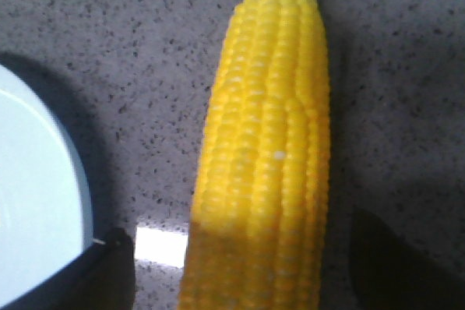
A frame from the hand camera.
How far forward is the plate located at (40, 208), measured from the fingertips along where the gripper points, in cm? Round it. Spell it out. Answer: Six centimetres
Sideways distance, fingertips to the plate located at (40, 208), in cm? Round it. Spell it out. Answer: Left ten centimetres
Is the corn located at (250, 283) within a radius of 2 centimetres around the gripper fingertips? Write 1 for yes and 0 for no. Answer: 1
